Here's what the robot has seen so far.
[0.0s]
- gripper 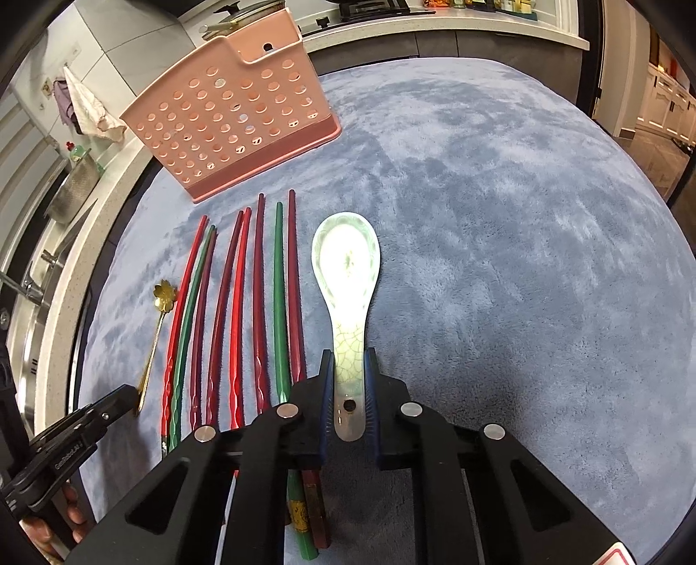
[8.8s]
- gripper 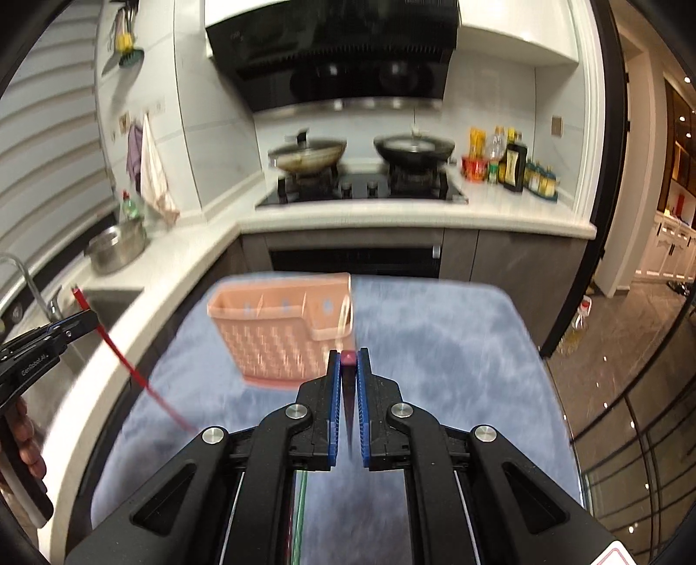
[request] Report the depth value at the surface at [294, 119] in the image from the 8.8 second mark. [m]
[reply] 1.104
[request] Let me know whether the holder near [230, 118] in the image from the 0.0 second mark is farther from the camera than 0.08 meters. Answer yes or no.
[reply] yes
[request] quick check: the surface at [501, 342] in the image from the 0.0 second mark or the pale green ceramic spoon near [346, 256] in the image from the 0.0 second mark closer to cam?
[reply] surface at [501, 342] in the image from the 0.0 second mark
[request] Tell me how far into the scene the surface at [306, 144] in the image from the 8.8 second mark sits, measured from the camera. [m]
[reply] 0.919
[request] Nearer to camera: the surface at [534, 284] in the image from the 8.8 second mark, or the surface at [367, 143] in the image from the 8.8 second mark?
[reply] surface at [534, 284] in the image from the 8.8 second mark
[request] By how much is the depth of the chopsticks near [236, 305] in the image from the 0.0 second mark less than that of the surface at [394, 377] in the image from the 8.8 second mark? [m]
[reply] 0.206
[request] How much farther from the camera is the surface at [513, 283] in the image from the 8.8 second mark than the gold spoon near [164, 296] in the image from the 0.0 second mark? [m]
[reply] 0.696
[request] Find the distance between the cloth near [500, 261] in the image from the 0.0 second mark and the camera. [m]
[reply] 0.130
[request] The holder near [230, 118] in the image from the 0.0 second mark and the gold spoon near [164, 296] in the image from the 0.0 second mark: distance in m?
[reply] 0.167
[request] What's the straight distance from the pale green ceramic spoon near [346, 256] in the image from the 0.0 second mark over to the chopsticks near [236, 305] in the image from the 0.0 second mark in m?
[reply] 0.079
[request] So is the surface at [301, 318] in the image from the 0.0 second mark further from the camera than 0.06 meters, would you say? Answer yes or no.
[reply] yes
